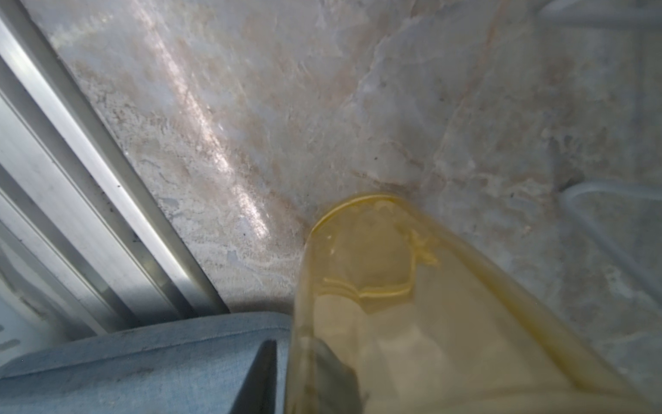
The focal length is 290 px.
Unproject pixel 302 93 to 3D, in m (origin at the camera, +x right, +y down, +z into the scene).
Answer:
(-0.011, -0.040, 0.107)

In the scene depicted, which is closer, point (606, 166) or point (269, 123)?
point (269, 123)

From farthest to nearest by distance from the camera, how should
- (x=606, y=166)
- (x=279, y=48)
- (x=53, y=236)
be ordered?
1. (x=606, y=166)
2. (x=53, y=236)
3. (x=279, y=48)

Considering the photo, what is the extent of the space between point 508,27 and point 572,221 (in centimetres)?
9.5

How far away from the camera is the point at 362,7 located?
9.8 centimetres

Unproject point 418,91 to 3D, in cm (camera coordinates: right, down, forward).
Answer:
(3.3, -4.2, 11.4)

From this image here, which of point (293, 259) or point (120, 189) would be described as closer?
point (120, 189)

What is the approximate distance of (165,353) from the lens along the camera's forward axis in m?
0.125

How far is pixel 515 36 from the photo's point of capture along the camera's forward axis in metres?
0.110

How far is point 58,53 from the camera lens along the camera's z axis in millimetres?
88

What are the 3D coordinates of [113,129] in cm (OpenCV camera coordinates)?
(-8.5, -2.8, 10.2)

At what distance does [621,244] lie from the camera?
0.165 meters

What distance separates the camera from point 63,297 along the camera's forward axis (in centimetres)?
13.1

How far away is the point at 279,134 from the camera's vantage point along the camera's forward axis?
4.44 inches

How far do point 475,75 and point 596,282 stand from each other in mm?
135

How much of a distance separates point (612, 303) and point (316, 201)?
0.587ft

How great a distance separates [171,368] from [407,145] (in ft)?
0.438

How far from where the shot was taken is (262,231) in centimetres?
13.2

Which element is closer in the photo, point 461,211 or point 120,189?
point 120,189

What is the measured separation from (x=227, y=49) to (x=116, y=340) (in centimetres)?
13.3

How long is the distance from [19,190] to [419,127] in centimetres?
17.0

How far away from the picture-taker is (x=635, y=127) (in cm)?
13.4

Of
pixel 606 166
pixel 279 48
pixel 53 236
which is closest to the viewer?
pixel 279 48
